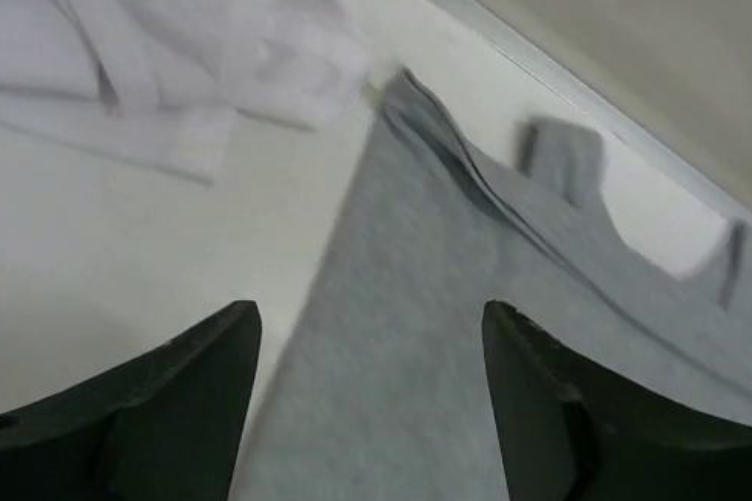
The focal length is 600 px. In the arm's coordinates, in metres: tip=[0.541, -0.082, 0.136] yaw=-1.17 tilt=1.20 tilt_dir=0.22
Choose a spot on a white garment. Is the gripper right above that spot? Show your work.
White garment: at (175, 6)
Going straight down, the gripper lands at: (261, 357)
Error right in the picture ≈ -0.051 m
Error up in the picture ≈ 0.130 m
Picture right, in the arm's axes = (cos(yaw), sin(yaw)) = (cos(-1.17), sin(-1.17)) = (0.390, -0.921)
Picture up, in the arm's axes = (-sin(yaw), cos(yaw)) = (0.921, 0.390)
Move = error right * picture right + error up * picture up = -0.051 * (0.390, -0.921) + 0.130 * (0.921, 0.390) = (0.100, 0.098) m
Goal = tip + move = (0.541, -0.082) + (0.100, 0.098) = (0.641, 0.016) m
Distance to move = sqrt(0.100^2 + 0.098^2) = 0.140 m
Lined up (within 0.02 m)? 0.140 >= 0.02, so no
